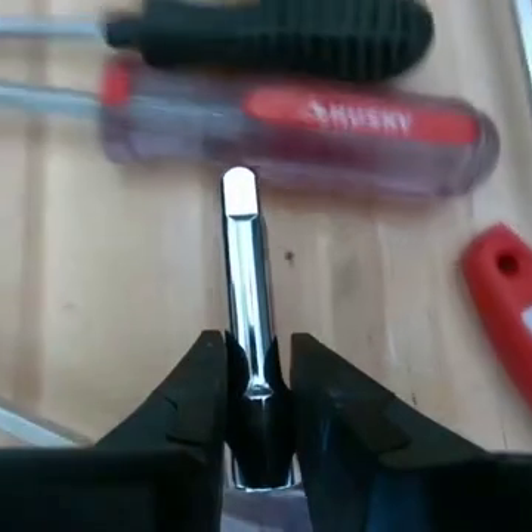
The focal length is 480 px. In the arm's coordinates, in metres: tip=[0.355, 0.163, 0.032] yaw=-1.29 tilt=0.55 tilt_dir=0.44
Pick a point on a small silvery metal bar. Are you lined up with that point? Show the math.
Small silvery metal bar: at (243, 266)
Where the gripper would land: (261, 350)
Offset right in the picture ~ -0.003 m
Offset up in the picture ~ 0.018 m
Picture right, in the arm's axes = (cos(yaw), sin(yaw)) = (cos(-1.29), sin(-1.29)) = (0.277, -0.961)
Picture up, in the arm's axes = (-sin(yaw), cos(yaw)) = (0.961, 0.277)
Move = offset right * picture right + offset up * picture up = -0.003 * (0.277, -0.961) + 0.018 * (0.961, 0.277) = (0.016, 0.008) m
Goal = tip + move = (0.355, 0.163) + (0.016, 0.008) = (0.371, 0.171) m
Length of the move = sqrt(0.016**2 + 0.008**2) = 0.018 m
Lined up (within 0.02 m)? 0.018 < 0.02, so yes
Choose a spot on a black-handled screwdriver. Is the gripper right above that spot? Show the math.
Black-handled screwdriver: at (288, 36)
Where the gripper would land: (261, 350)
Offset right in the picture ~ 0.009 m
Offset up in the picture ~ 0.085 m
Picture right, in the arm's axes = (cos(yaw), sin(yaw)) = (cos(-1.29), sin(-1.29)) = (0.277, -0.961)
Picture up, in the arm's axes = (-sin(yaw), cos(yaw)) = (0.961, 0.277)
Move = offset right * picture right + offset up * picture up = 0.009 * (0.277, -0.961) + 0.085 * (0.961, 0.277) = (0.084, 0.015) m
Goal = tip + move = (0.355, 0.163) + (0.084, 0.015) = (0.439, 0.178) m
Length of the move = sqrt(0.084**2 + 0.015**2) = 0.085 m
Lined up (within 0.02 m)? 0.085 >= 0.02, so no
